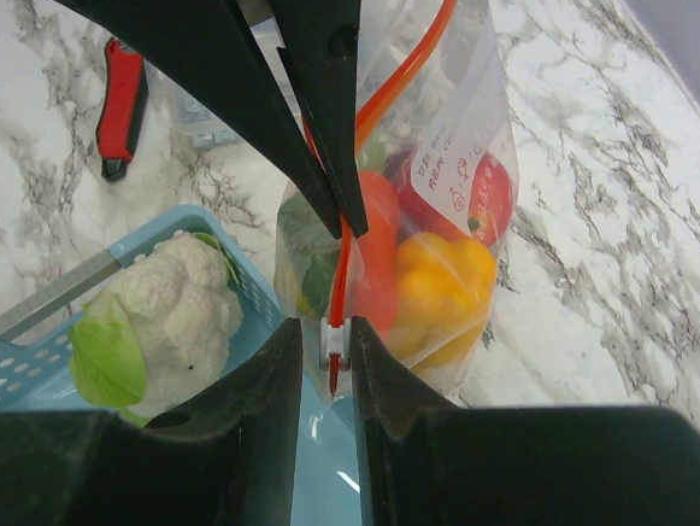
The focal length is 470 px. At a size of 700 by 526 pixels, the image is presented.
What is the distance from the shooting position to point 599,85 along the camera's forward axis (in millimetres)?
502

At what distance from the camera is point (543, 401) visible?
372 mm

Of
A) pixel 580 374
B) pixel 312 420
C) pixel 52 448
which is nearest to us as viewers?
pixel 52 448

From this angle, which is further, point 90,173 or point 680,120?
point 680,120

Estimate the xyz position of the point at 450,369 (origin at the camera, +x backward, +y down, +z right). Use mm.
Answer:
(-276, 62, 58)

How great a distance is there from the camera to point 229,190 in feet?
1.355

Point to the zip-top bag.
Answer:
(477, 76)

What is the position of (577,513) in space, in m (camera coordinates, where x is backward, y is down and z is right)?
(-0.029, 0.016, 0.014)

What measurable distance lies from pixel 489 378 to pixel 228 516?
1.127 feet

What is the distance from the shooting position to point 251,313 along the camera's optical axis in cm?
36.3

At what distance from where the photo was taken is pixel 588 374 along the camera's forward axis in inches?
15.10

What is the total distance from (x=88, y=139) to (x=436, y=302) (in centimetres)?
35.6

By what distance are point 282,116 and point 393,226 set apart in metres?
0.115

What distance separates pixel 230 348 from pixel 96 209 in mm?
168

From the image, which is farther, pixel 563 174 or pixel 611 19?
pixel 611 19

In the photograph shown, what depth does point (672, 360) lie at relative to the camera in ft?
1.297

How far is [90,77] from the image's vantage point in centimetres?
44.2

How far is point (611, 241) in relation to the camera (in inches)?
17.00
